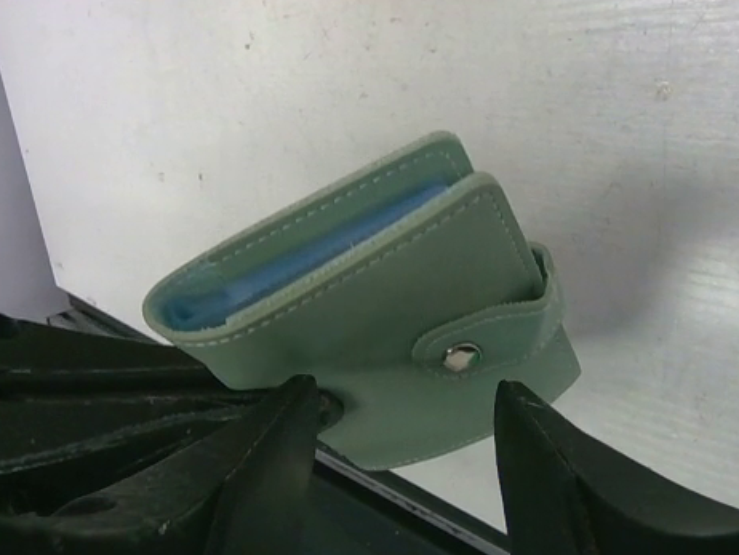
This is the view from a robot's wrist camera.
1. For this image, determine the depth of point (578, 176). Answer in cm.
20.8 cm, roughly.
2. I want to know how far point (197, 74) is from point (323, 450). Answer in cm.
Looks like 22.9 cm.
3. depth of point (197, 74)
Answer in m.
Depth: 0.365 m.
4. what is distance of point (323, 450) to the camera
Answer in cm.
Its depth is about 38.2 cm.
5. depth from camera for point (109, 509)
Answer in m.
Point (109, 509) sits about 0.070 m away.
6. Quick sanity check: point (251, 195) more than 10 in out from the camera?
Yes
